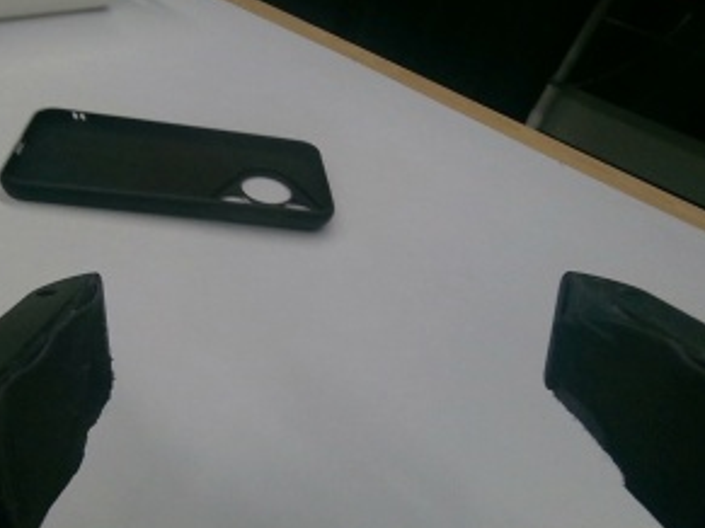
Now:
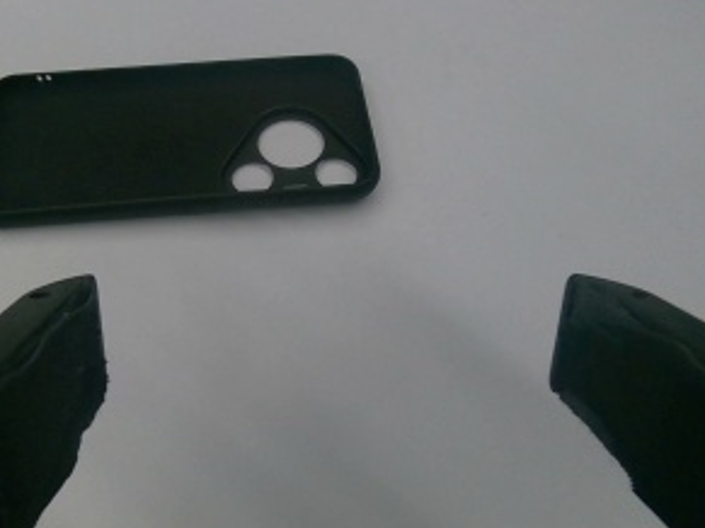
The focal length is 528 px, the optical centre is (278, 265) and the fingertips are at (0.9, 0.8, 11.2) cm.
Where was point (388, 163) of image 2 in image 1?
[340, 210]
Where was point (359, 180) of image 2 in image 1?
[317, 217]
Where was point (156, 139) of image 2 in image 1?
[162, 166]
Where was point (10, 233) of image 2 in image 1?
[33, 204]
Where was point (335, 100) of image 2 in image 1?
[302, 170]
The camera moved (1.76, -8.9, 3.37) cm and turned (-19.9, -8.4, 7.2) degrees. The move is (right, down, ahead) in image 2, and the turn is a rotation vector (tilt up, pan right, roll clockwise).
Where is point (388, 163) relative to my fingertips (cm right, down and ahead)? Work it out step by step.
Same point in image 1: (340, 210)
Lens distortion: small
Corrected for the turn = (340, 210) rotated by (19.9, 8.4, -7.2) degrees = (411, -10)
Disparity in y = -10 - 163 = -173 px
Pixels from centre = -10 - 265 = -275 px
Depth = (focal length * move down - pixels from centre * move ahead) / disparity = (528 * (-8.9) - (-275) * 3.37) / (-173) = (-4699.2 - (-926.75)) / (-173) = -3772.45 / (-173) = 21.8 cm
Right of the camera = (x - centre x) * depth / focal length = (388 - 278) * 21.8 / 528 = 4.5 cm
Down from the camera = (y - centre y) * depth / focal length = (163 - 265) * 21.8 / 528 = -4.2 cm
From the fingertips = (right, down, depth) - fingertips = (4.5, -4.2, 21.8) - (0.9, 0.8, 11.2) = (3.6, -5.0, 10.6) cm
Between the fingers? no
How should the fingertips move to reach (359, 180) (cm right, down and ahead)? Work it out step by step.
Same point in image 1: (317, 217)
Lens distortion: small
Corrected for the turn = (317, 217) rotated by (19.9, 8.4, -7.2) degrees = (385, 4)
Disparity in y = 4 - 180 = -176 px
Pixels from centre = 4 - 265 = -261 px
Depth = (focal length * move down - pixels from centre * move ahead) / disparity = (528 * (-8.9) - (-261) * 3.37) / (-176) = (-4699.2 - (-879.57)) / (-176) = -3819.63 / (-176) = 21.7 cm
Right of the camera = (x - centre x) * depth / focal length = (359 - 278) * 21.7 / 528 = 3.3 cm
Down from the camera = (y - centre y) * depth / focal length = (180 - 265) * 21.7 / 528 = -3.5 cm
From the fingertips = (right, down, depth) - fingertips = (3.3, -3.5, 21.7) - (0.9, 0.8, 11.2) = (2.4, -4.3, 10.5) cm
Between the fingers? no
